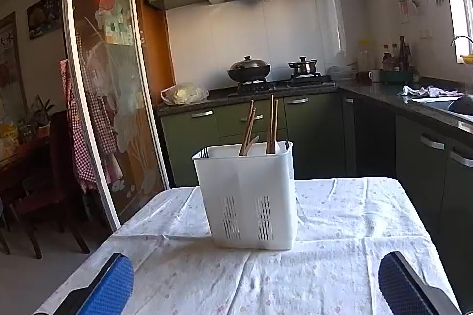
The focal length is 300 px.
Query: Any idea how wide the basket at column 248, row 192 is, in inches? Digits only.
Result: 5.6
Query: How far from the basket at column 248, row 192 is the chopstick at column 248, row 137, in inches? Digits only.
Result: 3.4
